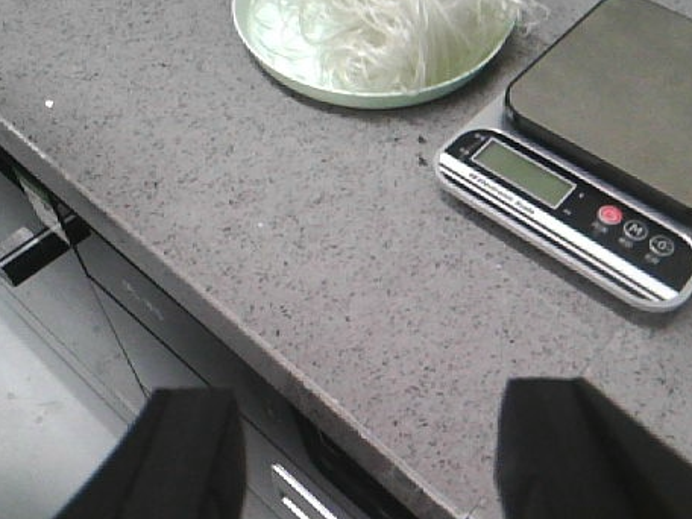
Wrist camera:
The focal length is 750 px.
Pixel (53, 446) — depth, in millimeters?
1225 millimeters

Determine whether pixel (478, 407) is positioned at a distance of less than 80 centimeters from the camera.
Yes

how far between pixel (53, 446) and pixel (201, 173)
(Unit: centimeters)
95.3 centimeters

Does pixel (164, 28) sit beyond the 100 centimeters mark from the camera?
No

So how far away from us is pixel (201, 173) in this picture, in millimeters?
427 millimeters

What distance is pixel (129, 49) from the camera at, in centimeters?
49.0 centimeters

